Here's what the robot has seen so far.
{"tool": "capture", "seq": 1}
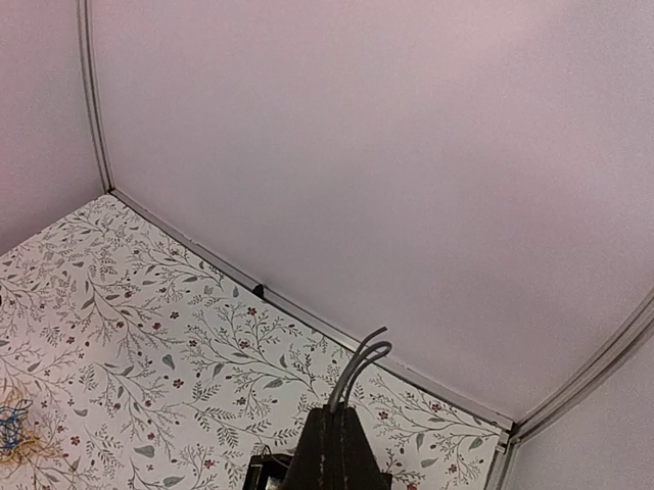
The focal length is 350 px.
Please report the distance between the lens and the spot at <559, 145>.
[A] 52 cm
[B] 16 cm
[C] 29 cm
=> C
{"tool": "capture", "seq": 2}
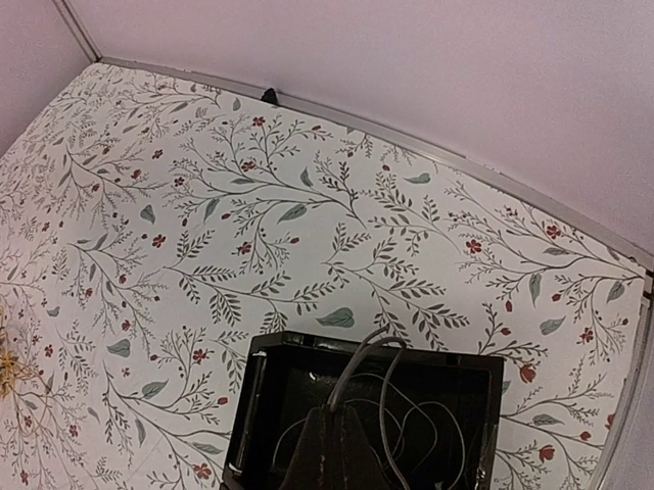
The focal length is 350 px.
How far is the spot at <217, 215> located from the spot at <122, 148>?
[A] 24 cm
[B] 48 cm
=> A
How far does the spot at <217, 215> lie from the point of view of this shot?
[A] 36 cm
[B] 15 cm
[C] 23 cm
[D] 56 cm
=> A
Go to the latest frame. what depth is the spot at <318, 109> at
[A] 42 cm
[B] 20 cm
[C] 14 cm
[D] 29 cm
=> A
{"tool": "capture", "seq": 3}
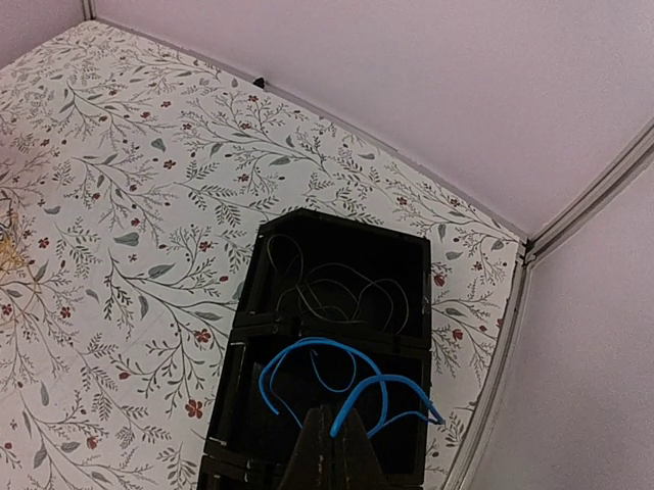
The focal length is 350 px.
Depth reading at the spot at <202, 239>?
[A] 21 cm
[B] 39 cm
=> B
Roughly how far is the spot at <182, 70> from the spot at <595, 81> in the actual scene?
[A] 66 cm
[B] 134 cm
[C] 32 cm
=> A
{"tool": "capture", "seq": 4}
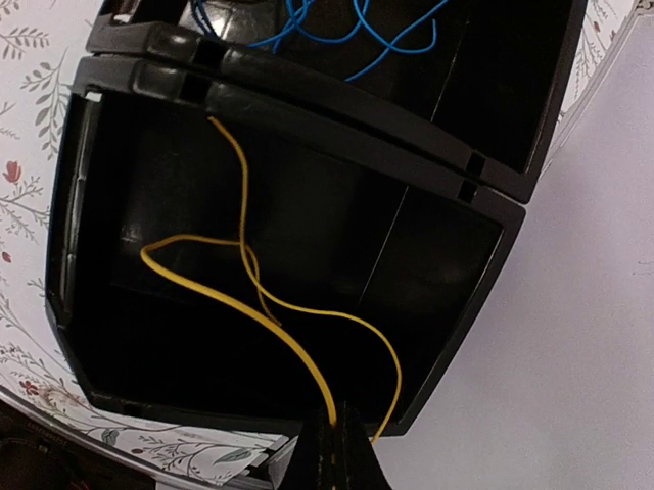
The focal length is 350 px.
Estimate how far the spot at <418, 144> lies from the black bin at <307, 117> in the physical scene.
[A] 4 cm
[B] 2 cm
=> A
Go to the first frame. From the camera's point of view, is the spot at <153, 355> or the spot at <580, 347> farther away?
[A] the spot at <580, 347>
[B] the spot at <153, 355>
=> B
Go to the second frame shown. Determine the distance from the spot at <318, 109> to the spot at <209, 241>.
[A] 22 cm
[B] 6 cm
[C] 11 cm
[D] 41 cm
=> A
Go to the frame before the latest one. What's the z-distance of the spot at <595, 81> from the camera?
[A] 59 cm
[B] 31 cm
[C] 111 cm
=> B
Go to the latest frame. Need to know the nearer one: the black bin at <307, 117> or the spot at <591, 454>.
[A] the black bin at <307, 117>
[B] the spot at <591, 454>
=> A
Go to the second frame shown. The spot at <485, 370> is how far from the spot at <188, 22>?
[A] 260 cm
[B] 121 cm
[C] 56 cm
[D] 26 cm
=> C
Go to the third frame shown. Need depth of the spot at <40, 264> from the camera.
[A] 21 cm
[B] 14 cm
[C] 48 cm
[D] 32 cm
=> D
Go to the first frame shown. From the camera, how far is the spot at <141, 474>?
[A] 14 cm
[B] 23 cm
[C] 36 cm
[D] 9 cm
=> C
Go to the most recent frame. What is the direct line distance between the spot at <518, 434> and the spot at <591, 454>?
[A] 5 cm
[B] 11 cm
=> A
